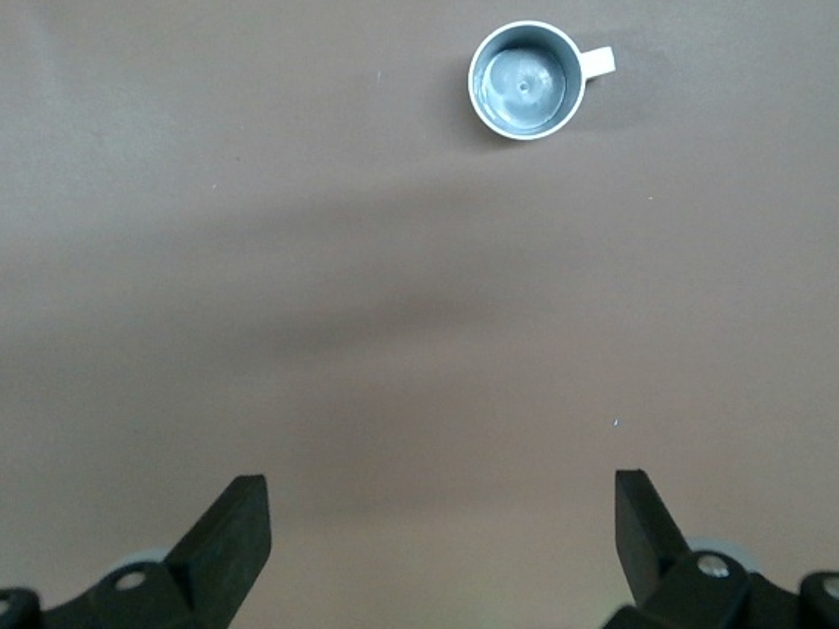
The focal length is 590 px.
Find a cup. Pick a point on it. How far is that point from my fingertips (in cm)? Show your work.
Where the fingertips would meet: at (445, 480), depth ~ 16.4 cm
Cup: at (529, 70), depth ~ 49.1 cm
Ahead = object depth - fingertip depth = 49.1 - 16.4 = 32.7 cm
Right of the fingertips ~ 4.9 cm
Down from the fingertips ~ -22.4 cm
Distance = sqrt(ahead**2 + right**2 + down**2) = sqrt(32.7**2 + 4.9**2 + (-22.4)**2) = 39.9 cm
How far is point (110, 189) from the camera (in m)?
0.554
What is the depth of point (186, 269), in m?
0.570
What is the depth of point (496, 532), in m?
0.626
